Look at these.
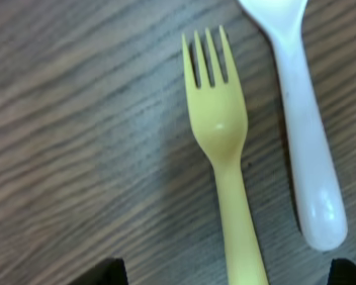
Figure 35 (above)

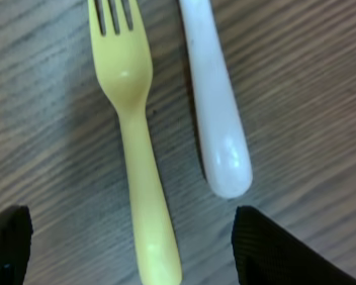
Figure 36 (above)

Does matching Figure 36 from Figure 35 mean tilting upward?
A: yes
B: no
B: no
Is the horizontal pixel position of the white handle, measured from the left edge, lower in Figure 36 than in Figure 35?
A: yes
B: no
A: yes
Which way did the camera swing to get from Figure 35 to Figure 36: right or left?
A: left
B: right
B: right
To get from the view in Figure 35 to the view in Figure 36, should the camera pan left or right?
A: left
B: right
B: right
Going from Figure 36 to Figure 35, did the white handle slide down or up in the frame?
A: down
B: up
A: down
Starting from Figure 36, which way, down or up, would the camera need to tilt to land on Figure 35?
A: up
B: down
A: up
